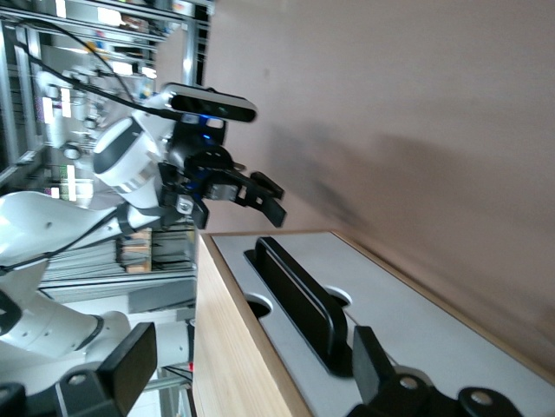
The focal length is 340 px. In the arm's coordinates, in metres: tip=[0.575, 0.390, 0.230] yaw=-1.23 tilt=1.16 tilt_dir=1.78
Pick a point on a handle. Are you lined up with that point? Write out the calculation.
Handle: at (315, 313)
Spot straight below the gripper: (533, 284)
Offset right in the picture ≈ -0.068 m
Offset up in the picture ≈ -0.019 m
Picture right, in the arm's axes = (cos(yaw), sin(yaw)) = (cos(-1.23), sin(-1.23)) = (0.334, -0.942)
Picture up, in the arm's axes = (-sin(yaw), cos(yaw)) = (0.942, 0.334)
Move = offset right × picture right + offset up × picture up = -0.068 × (0.334, -0.942) + (-0.019) × (0.942, 0.334) = (-0.041, 0.058) m
Target = tip + move = (0.575, 0.390) + (-0.041, 0.058) = (0.534, 0.448) m
Length of the move = √((-0.041)² + 0.058²) = 0.071 m
Lined up (within 0.02 m)? 0.071 ≥ 0.02, so no
